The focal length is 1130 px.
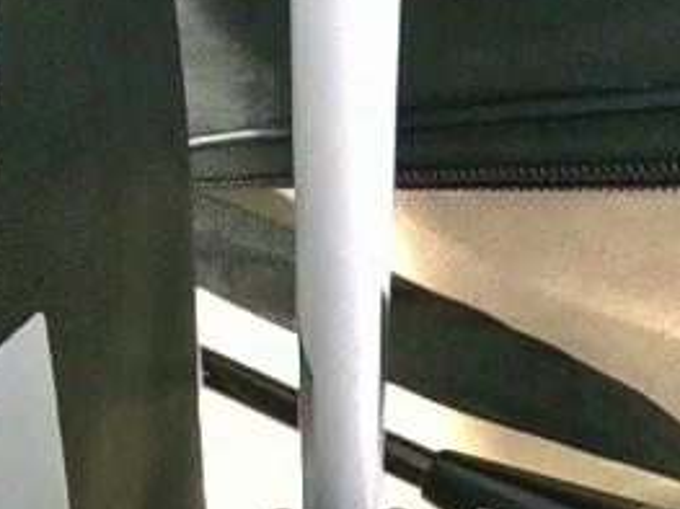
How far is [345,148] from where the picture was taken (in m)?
0.088

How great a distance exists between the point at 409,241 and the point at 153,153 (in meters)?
0.053

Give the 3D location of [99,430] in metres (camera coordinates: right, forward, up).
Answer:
(-0.034, 0.158, -0.025)

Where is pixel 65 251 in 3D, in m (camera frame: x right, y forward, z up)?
(-0.037, 0.152, 0.000)

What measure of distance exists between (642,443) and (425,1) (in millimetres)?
80

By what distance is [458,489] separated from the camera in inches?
6.72

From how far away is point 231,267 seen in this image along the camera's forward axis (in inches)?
8.66

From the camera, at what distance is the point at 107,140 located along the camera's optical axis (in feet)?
0.542

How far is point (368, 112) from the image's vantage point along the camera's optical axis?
0.087m

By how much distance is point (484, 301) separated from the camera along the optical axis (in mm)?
205

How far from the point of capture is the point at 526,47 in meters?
0.177

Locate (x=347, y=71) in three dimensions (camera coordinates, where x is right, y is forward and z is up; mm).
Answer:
(1, 85, 13)

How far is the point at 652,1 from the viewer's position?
16.5 cm

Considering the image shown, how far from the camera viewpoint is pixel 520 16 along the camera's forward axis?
0.575 ft
